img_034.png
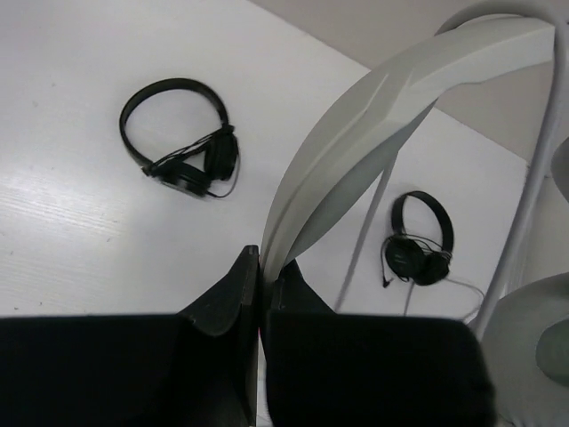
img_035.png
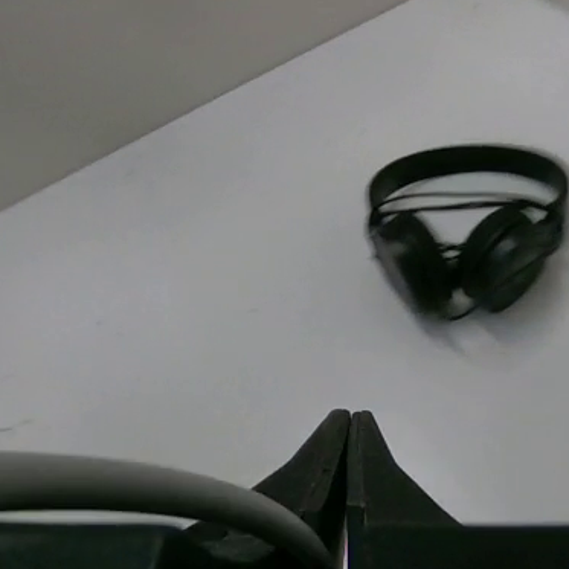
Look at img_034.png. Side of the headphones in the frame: left.
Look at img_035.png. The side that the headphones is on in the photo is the right.
